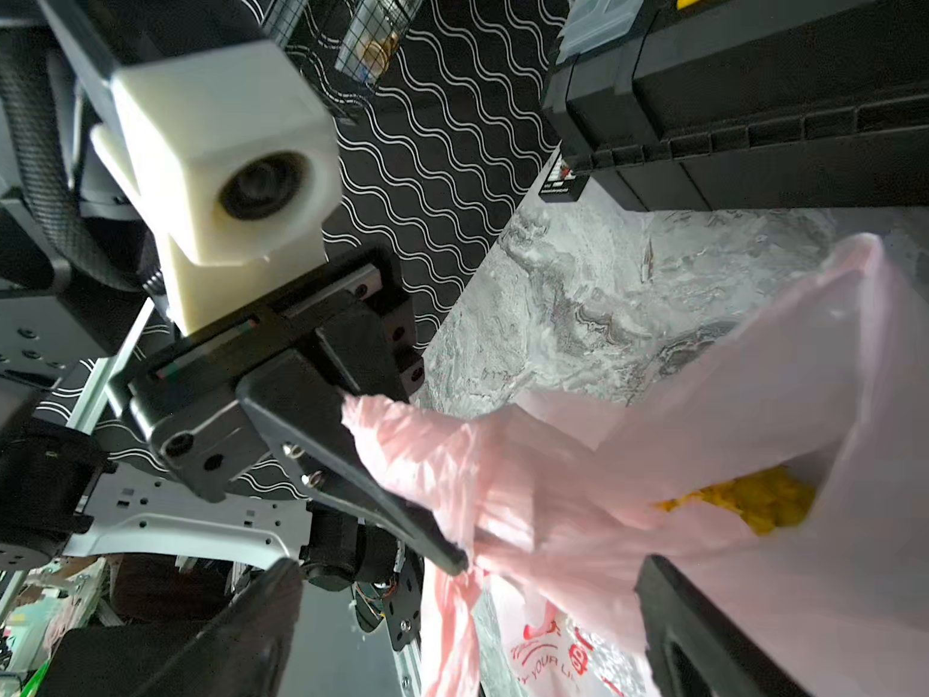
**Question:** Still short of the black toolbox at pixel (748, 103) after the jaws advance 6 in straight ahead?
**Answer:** Yep

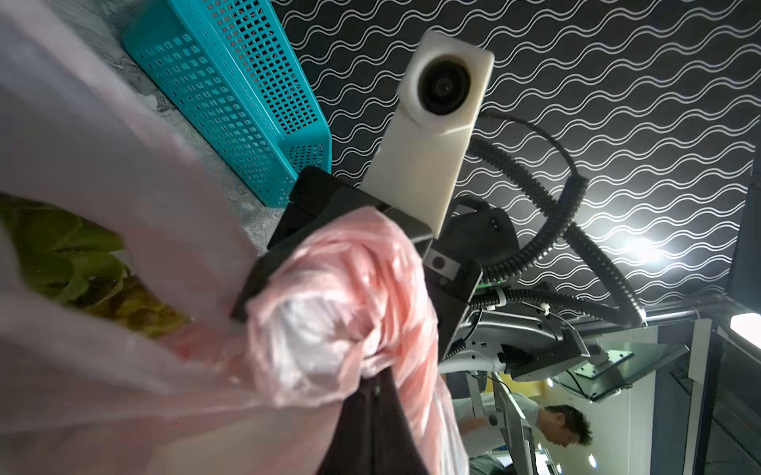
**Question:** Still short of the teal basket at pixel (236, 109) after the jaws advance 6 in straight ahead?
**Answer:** Yep

